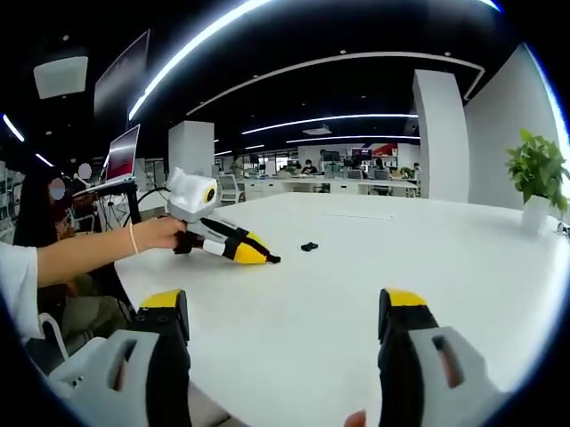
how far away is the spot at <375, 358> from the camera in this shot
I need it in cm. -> Roughly 10.7 centimetres.
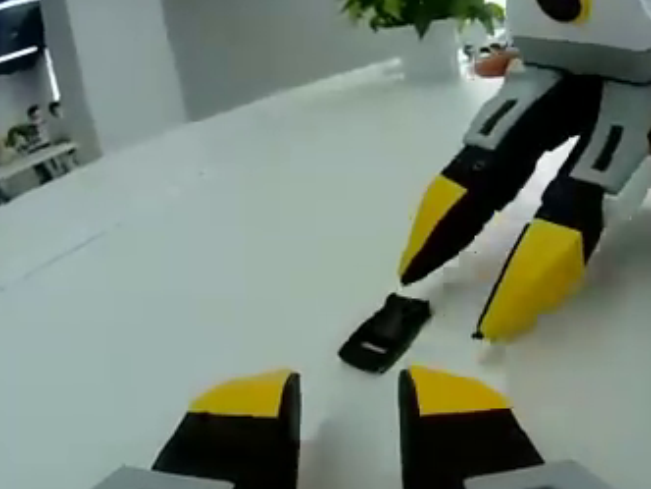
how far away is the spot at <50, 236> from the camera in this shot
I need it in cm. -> Roughly 35.5 centimetres.
